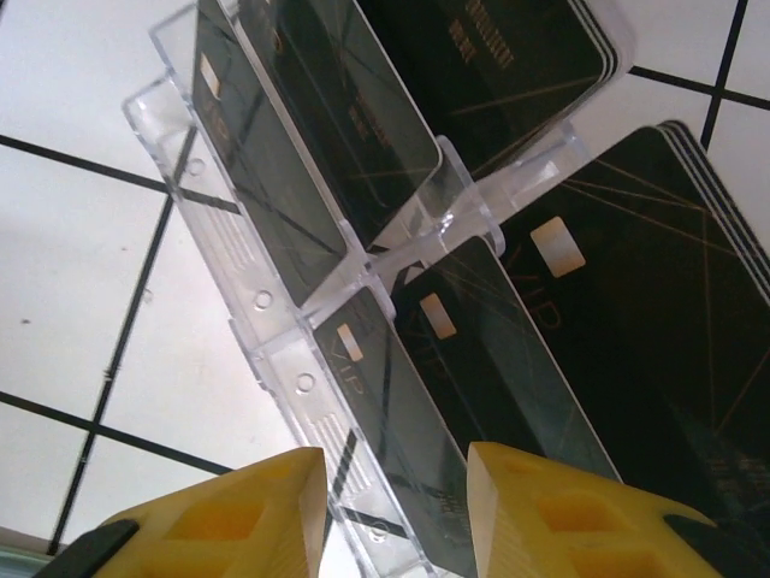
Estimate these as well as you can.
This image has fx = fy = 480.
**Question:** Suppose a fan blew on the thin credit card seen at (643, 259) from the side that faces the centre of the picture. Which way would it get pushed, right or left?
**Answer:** right

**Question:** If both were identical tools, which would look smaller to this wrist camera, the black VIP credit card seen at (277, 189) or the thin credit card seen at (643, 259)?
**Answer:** the black VIP credit card

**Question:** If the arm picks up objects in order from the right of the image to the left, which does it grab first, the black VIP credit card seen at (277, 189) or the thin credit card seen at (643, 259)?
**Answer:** the thin credit card

